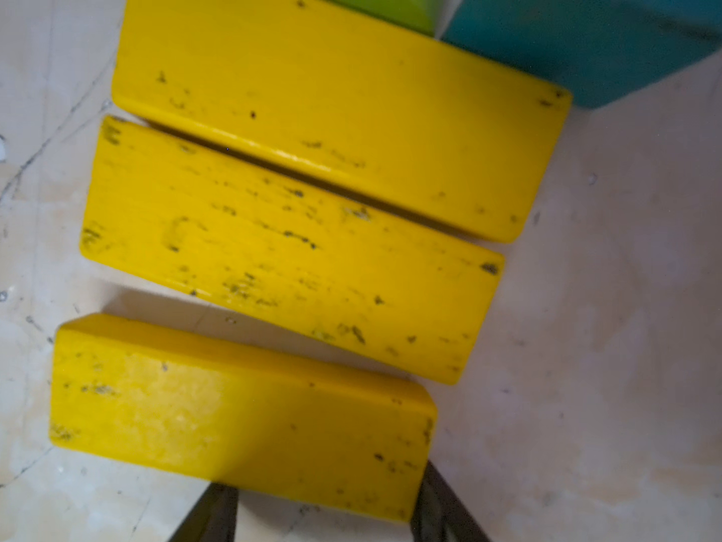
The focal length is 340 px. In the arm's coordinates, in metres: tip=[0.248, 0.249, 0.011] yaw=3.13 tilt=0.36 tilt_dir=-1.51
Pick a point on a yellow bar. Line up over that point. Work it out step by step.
Yellow bar: at (281, 424)
Where the gripper would land: (317, 491)
Offset right in the picture ≈ -0.008 m
Offset up in the picture ≈ 0.024 m
Picture right, in the arm's axes = (cos(yaw), sin(yaw)) = (cos(3.13), sin(3.13)) = (-1.000, 0.012)
Picture up, in the arm's axes = (-sin(yaw), cos(yaw)) = (-0.012, -1.000)
Move = offset right × picture right + offset up × picture up = -0.008 × (-1.000, 0.012) + 0.024 × (-0.012, -1.000) = (0.008, -0.024) m
Goal = tip + move = (0.248, 0.249) + (0.008, -0.024) = (0.256, 0.225) m
Length of the move = √(0.008² + (-0.024)²) = 0.025 m
Lined up before the move (within 0.02 m)? 0.025 ≥ 0.02, so no
